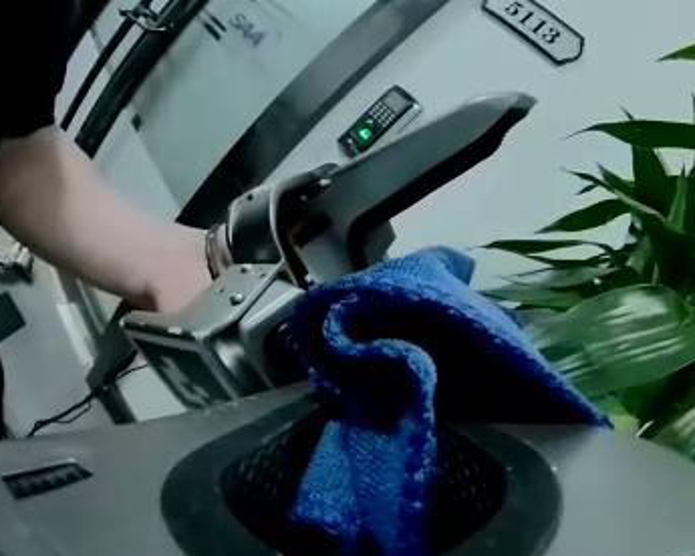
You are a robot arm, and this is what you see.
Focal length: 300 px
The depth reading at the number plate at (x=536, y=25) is 18 in.
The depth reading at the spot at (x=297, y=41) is 28 in.
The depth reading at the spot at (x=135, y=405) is 36 in.
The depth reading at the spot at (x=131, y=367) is 35 in.
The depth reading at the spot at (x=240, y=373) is 4 in.
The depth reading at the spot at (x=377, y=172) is 4 in.
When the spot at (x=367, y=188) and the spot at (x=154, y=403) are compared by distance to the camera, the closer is the spot at (x=367, y=188).
